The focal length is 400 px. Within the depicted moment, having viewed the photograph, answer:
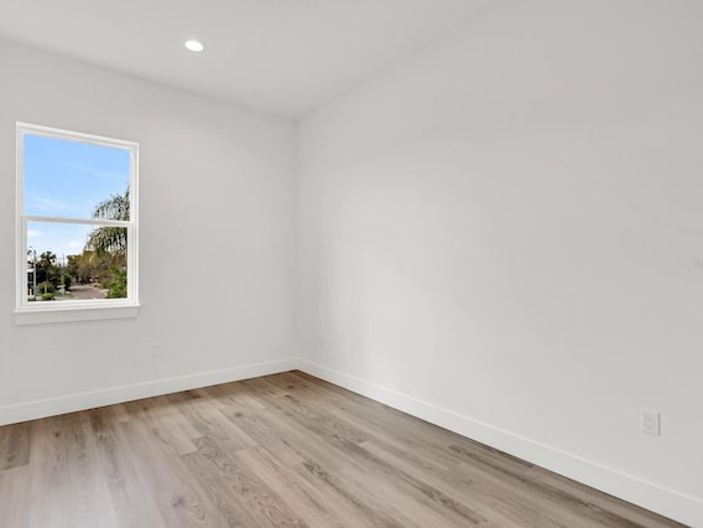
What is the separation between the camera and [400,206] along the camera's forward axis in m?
3.38

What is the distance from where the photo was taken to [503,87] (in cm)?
265

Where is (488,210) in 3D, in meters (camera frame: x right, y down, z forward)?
(0.92, -0.36, 2.74)

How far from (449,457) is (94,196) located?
139 inches

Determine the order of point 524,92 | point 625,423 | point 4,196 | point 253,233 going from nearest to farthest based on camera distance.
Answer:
point 625,423 → point 524,92 → point 4,196 → point 253,233

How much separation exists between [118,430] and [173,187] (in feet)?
6.97

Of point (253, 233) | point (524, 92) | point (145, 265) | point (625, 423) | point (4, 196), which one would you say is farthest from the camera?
point (253, 233)

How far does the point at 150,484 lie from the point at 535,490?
210 cm

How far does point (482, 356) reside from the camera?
2.76 metres

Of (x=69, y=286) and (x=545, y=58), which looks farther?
(x=69, y=286)

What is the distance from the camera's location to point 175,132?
379 cm

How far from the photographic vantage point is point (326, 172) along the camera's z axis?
13.9 feet

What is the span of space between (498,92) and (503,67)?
153 millimetres

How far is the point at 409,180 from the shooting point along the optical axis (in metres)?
3.31

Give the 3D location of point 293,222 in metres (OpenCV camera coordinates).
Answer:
(-0.67, -0.48, 4.67)

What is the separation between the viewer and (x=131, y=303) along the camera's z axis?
3.60 m

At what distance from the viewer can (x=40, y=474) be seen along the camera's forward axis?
2294 mm

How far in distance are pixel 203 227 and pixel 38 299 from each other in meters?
1.45

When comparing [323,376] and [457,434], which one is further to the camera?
[323,376]

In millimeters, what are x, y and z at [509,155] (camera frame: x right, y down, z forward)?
(1021, -701, 2622)

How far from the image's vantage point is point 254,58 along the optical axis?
10.8ft

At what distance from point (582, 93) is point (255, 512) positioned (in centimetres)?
281

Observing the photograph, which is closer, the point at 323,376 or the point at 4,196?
the point at 4,196
